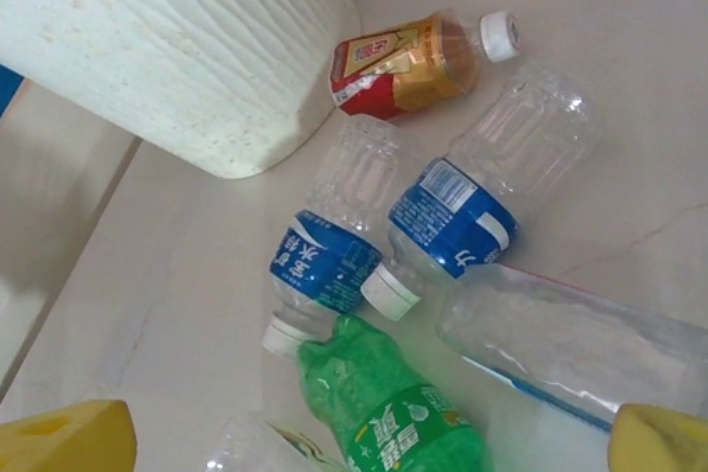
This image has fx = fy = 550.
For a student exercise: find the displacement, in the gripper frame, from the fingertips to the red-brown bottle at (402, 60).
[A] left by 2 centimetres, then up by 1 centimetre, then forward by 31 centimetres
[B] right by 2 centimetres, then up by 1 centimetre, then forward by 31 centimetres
B
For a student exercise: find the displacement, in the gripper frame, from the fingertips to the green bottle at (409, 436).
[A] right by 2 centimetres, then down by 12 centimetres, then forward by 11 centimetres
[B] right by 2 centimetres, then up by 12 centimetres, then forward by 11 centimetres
A
